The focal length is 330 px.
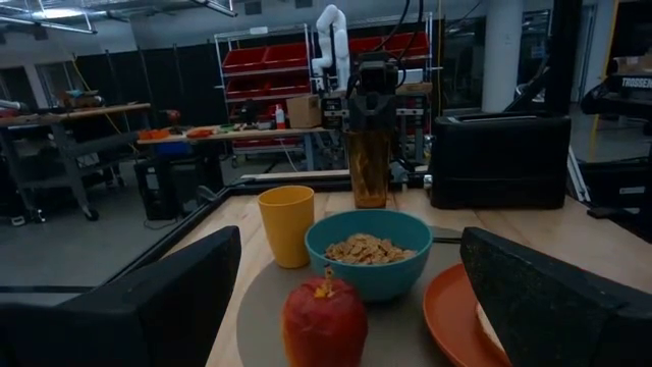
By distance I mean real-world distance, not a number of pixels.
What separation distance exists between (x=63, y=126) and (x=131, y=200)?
100.6cm

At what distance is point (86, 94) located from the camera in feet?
11.842

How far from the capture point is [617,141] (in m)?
4.091

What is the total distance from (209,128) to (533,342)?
136.69 inches

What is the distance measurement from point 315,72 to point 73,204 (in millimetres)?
3098

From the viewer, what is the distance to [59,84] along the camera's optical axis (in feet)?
15.754

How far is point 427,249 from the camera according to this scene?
13.78 inches

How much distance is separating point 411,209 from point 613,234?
0.308 m

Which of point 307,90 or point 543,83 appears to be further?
point 307,90

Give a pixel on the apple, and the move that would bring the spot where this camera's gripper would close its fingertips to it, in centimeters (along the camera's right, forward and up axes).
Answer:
(325, 321), offset (-1.2, 14.6, -8.6)

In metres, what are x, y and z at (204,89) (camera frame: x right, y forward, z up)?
(-1.803, 4.781, 1.415)

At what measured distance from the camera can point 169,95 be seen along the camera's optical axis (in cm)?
483.5

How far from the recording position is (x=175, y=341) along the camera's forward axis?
0.069 m

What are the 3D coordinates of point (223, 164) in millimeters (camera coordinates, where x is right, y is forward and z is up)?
(-1566, 4940, 328)

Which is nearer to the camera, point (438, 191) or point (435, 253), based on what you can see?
point (435, 253)

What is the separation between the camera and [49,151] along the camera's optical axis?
11.160 ft

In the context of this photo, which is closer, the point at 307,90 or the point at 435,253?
the point at 435,253

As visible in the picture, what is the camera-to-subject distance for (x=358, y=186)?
0.660 meters
